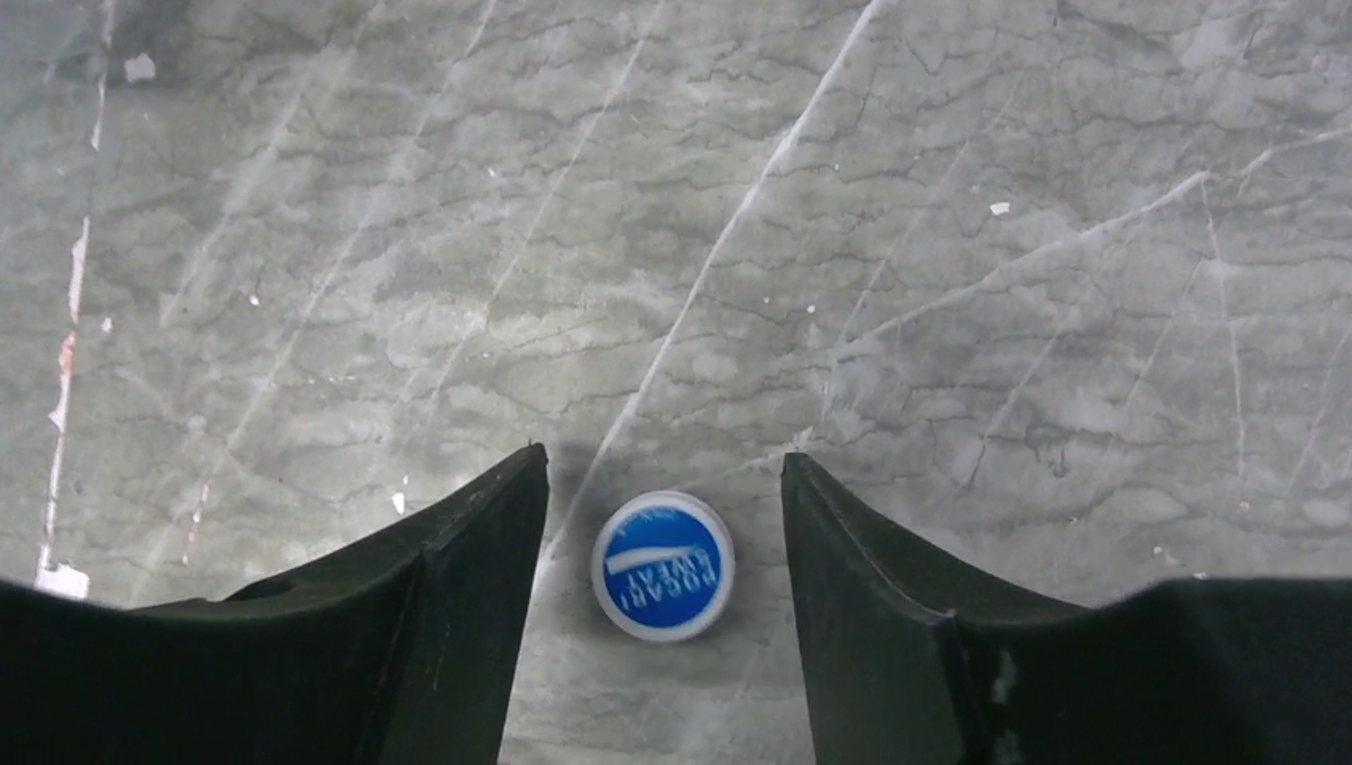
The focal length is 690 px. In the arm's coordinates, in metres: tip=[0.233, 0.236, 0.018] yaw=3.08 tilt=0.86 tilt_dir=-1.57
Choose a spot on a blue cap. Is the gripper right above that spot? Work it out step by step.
Blue cap: pixel (664, 561)
Where the gripper would land: (666, 460)
Error right in the image: about 0.001 m
Error up in the image: about -0.019 m
Image right, in the arm's axes = (cos(yaw), sin(yaw)) = (cos(3.08), sin(3.08)) = (-0.998, 0.062)
Image up, in the arm's axes = (-sin(yaw), cos(yaw)) = (-0.062, -0.998)
Move = error right * image right + error up * image up = 0.001 * (-0.998, 0.062) + (-0.019) * (-0.062, -0.998) = (0.000, 0.019) m
Goal = tip + move = (0.233, 0.236) + (0.000, 0.019) = (0.233, 0.255) m
Length of the move = sqrt(0.000^2 + 0.019^2) = 0.019 m
Lined up (within 0.02 m)? 0.019 < 0.02, so yes
